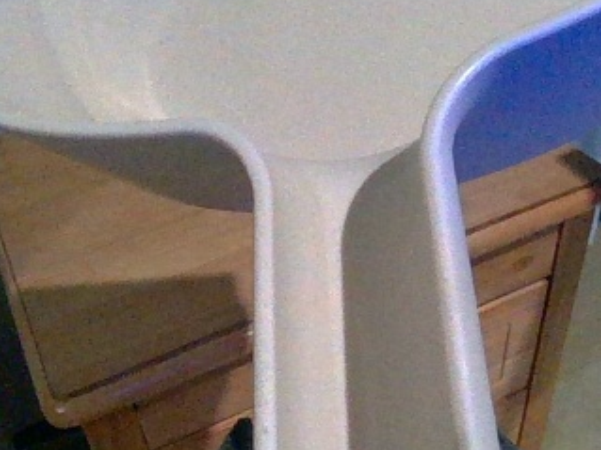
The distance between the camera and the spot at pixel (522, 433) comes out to 807 mm.
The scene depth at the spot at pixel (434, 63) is 194 mm.
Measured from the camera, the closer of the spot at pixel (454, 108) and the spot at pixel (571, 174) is the spot at pixel (454, 108).
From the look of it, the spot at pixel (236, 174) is 116 mm from the camera.
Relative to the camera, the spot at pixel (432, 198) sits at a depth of 92 mm.
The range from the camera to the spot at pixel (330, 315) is 105 mm.
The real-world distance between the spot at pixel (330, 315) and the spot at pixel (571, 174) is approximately 578 mm.
